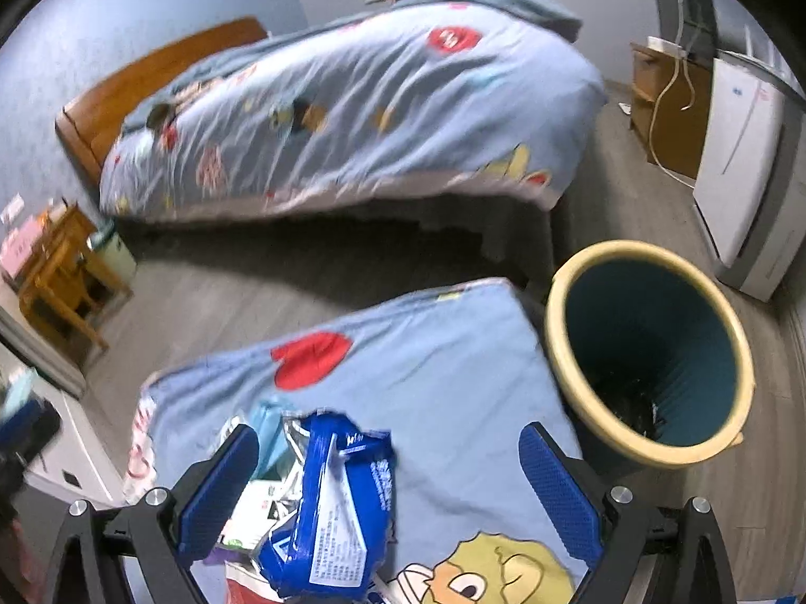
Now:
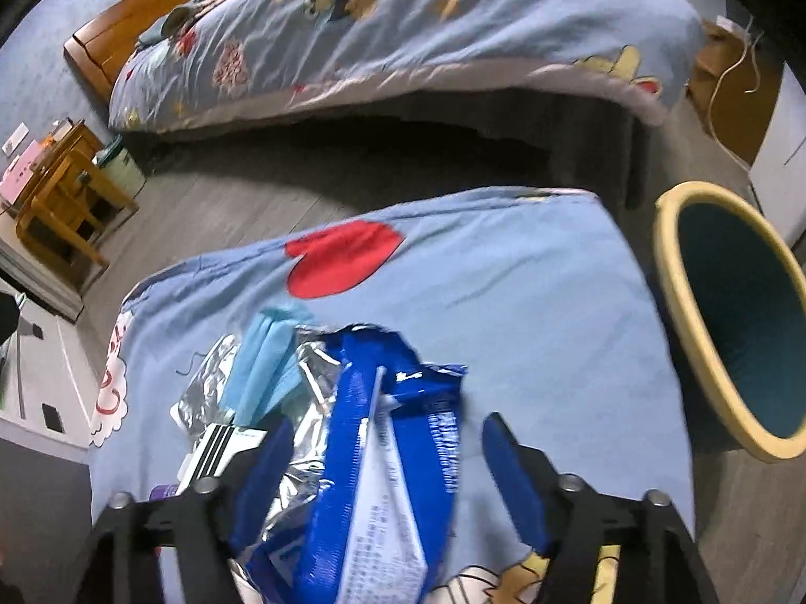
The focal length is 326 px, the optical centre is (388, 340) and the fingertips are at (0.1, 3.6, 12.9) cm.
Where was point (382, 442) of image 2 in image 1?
[337, 479]
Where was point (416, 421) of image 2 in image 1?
[362, 467]
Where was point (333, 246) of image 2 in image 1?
[304, 352]
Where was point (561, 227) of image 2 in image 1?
[469, 318]
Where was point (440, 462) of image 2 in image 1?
[377, 491]
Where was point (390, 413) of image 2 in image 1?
[345, 462]
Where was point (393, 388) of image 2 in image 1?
[345, 446]
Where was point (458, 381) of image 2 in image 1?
[386, 441]
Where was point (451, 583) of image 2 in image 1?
[399, 576]
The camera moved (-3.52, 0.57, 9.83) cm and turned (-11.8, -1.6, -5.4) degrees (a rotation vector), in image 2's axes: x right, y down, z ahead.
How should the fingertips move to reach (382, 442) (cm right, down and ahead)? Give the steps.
Match in image 1: (337, 479)
Lens distortion: too large to triangulate
Depth ≈ 13.4 cm
Right of the camera ≈ -0.3 cm
Down from the camera ≈ 4.4 cm
Offset = (right, down, depth) − fingertips = (-0.3, 4.4, 13.4) − (0.1, 3.6, 12.9) = (-0.4, 0.8, 0.5) cm
Between the fingers? yes
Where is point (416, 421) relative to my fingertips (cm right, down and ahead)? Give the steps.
Match in image 1: (362, 467)
Lens distortion: too large to triangulate
Depth ≈ 15.8 cm
Right of the camera ≈ 1.4 cm
Down from the camera ≈ 4.1 cm
Offset = (right, down, depth) − fingertips = (1.4, 4.1, 15.8) − (0.1, 3.6, 12.9) = (1.3, 0.5, 2.9) cm
Between the fingers? no
